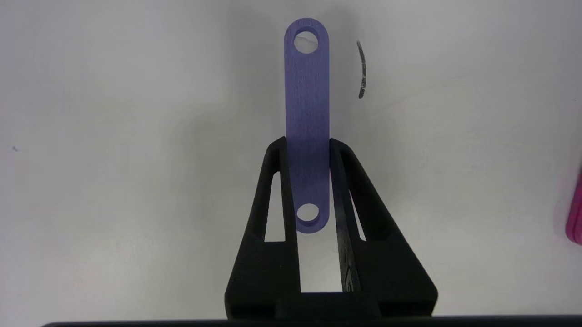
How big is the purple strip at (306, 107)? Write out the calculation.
Actual span ~ 9.4 cm
Opposite edges: (306, 18), (306, 233)
Apparent span = 233 - 18 = 215 px
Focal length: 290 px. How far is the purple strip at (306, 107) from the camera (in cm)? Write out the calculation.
Distance from the camera = focal length * actual span / apparent span = 290 * 9.4 / 215 = 12.7 cm
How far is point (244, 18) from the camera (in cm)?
14.1
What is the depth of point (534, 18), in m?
0.14
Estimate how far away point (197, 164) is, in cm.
14.9
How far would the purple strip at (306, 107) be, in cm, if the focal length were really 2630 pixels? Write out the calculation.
Distance from the camera = focal length * actual span / apparent span = 2630 * 9.4 / 215 = 115.0 cm
